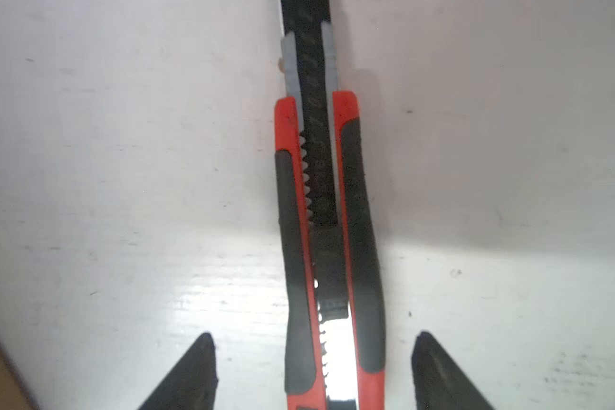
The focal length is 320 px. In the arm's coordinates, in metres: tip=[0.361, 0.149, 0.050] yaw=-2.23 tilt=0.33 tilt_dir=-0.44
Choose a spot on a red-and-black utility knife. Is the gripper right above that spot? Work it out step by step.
Red-and-black utility knife: at (335, 329)
Spot straight below the gripper: (317, 301)
Gap right in the image ≈ 0.006 m
Gap up in the image ≈ -0.013 m
Image right, in the arm's axes = (cos(yaw), sin(yaw)) = (cos(-2.23), sin(-2.23)) = (-0.612, -0.790)
Image up, in the arm's axes = (-sin(yaw), cos(yaw)) = (0.790, -0.612)
Move = gap right × image right + gap up × image up = 0.006 × (-0.612, -0.790) + (-0.013) × (0.790, -0.612) = (-0.014, 0.003) m
Target = tip + move = (0.361, 0.149) + (-0.014, 0.003) = (0.347, 0.152) m
Distance to move = √((-0.014)² + 0.003²) = 0.014 m
Lined up (within 0.02 m)? 0.014 < 0.02, so yes
